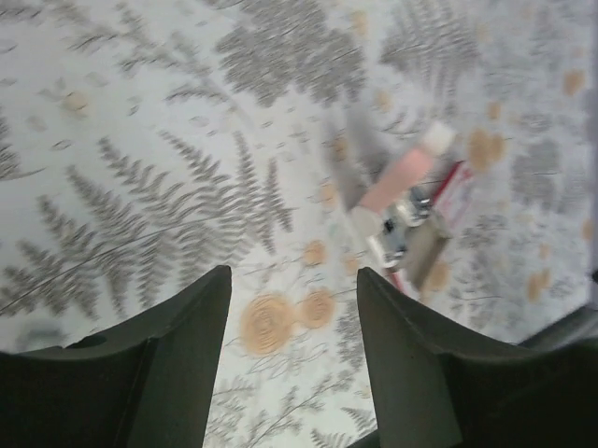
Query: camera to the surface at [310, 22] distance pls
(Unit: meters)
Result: 0.242 meters.
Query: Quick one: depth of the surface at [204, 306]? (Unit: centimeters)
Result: 11.0 centimeters.
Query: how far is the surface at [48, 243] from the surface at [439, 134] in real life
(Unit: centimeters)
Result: 21.5 centimeters.
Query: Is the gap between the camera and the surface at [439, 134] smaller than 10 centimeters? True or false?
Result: False.
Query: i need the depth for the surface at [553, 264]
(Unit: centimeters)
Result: 51.3 centimeters.
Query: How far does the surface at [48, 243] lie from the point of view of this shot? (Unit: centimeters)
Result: 16.0 centimeters.
